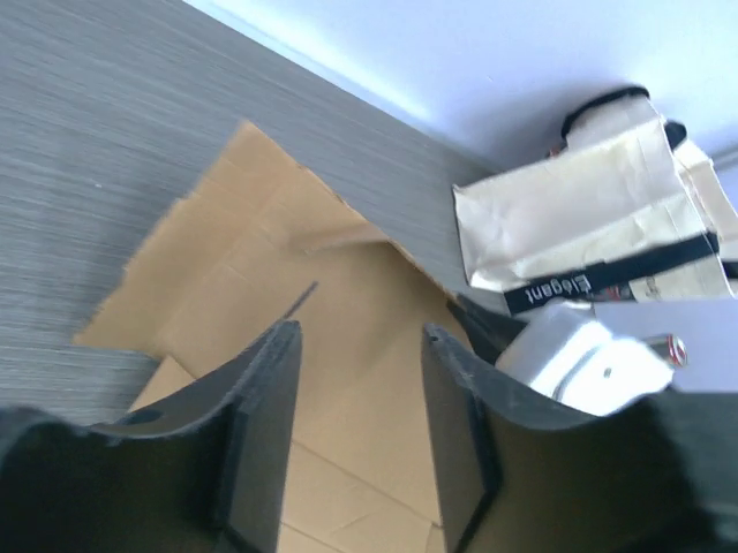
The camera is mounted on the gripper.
Relative to the gripper, how far over to the left or right is the cardboard at column 354, row 492? Answer: Left by 10 mm
Along the approach axis, how far is the cardboard at column 354, row 492 ahead of the jaws? Answer: 28 mm
